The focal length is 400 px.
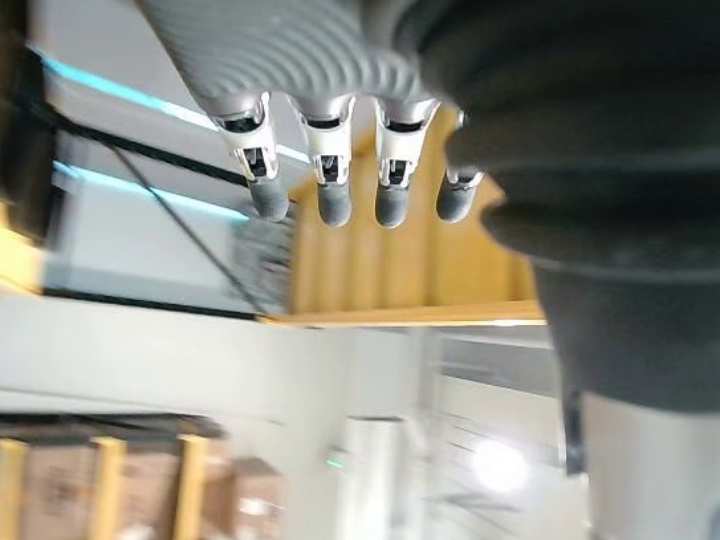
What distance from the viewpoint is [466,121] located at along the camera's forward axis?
0.244ft

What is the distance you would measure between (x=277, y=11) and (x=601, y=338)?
0.278 feet

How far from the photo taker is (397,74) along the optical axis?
97mm

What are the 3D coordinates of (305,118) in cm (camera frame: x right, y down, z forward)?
(-1.7, -4.7, 12.5)

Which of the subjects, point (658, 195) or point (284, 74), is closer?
point (658, 195)

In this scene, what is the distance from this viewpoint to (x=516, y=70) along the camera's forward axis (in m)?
0.063

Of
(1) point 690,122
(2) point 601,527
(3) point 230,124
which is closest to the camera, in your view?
(1) point 690,122

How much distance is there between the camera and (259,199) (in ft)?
0.543

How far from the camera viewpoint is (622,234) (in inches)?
1.95

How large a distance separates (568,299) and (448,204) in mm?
104

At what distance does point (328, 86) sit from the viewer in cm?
10.2

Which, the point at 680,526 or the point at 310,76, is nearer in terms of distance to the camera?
the point at 680,526

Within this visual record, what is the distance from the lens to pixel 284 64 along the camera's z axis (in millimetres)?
96

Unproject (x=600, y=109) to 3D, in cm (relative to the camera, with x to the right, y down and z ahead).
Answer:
(3.1, -2.1, 5.2)

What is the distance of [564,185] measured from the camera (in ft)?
0.188

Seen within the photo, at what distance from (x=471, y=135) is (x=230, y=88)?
6.4 cm

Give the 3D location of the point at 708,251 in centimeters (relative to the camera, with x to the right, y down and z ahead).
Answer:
(4.0, -0.2, 4.6)

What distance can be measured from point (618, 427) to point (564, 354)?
14mm

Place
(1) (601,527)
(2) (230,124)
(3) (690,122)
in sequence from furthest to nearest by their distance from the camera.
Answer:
(2) (230,124) → (1) (601,527) → (3) (690,122)

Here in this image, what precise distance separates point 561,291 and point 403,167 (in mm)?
106

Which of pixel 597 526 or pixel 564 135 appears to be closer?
pixel 564 135

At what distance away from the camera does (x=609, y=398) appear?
62 mm
